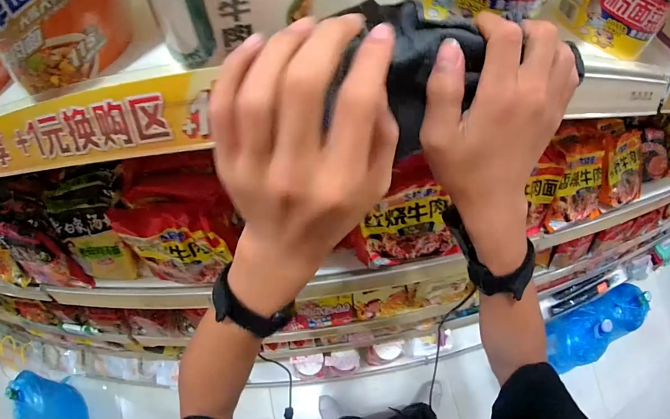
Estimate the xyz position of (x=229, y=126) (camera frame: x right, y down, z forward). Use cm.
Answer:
(-4.8, -3.6, 14.8)

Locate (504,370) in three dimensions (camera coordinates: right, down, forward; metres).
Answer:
(0.176, 0.185, 0.319)

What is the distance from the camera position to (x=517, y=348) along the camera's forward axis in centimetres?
29.4

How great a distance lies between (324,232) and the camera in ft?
0.608

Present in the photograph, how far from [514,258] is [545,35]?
16.9cm

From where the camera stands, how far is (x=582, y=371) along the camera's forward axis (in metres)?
0.927

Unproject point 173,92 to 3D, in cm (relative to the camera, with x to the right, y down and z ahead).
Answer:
(-9.8, -6.5, 18.1)

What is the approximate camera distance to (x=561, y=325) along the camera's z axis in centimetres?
105.0

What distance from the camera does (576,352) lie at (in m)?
0.925

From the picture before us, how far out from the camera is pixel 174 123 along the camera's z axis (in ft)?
0.654

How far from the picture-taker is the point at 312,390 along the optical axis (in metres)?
1.660

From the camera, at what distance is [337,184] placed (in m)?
0.154

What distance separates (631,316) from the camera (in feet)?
2.935
